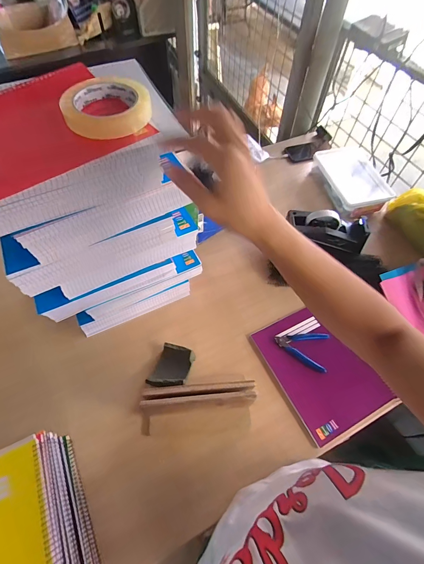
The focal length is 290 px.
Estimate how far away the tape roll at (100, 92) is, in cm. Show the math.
Opposite edges: (59, 108), (151, 108)
Physical size ~ 11.4 cm
Size in the image = 151 - 59 = 92 px
Depth = focal length * physical size / size in the image = 290 * 11.4 / 92 = 35.9 cm
